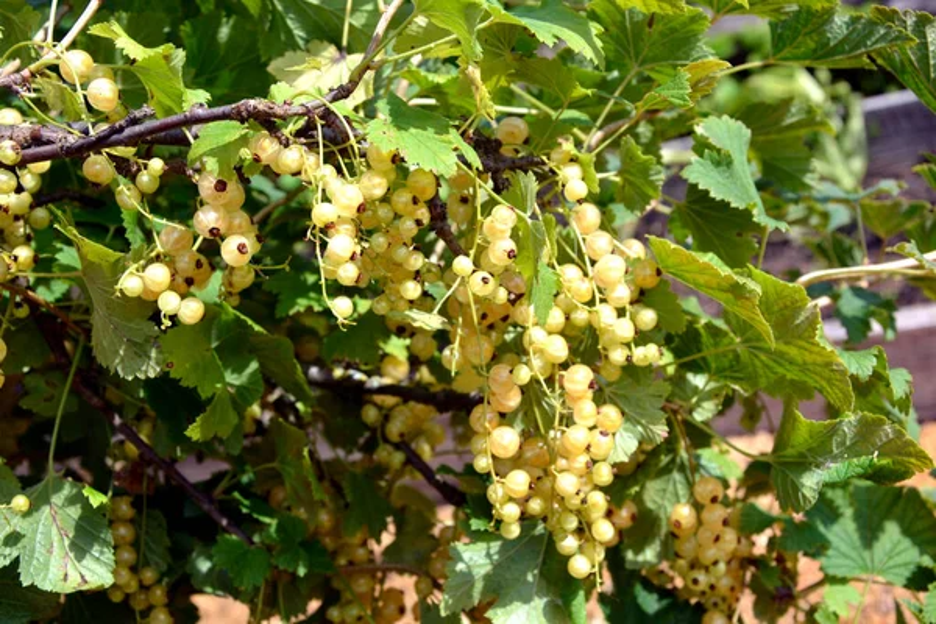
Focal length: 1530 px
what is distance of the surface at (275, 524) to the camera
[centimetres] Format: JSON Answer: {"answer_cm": 62.0}
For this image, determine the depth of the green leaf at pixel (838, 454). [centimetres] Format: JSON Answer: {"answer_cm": 56.1}
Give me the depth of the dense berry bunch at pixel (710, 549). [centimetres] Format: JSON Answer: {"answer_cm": 61.6}
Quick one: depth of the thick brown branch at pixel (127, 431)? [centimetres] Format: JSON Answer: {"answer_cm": 60.5}
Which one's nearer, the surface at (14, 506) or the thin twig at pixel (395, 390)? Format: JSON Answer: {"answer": "surface at (14, 506)"}
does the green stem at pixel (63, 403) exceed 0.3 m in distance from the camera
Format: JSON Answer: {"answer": true}
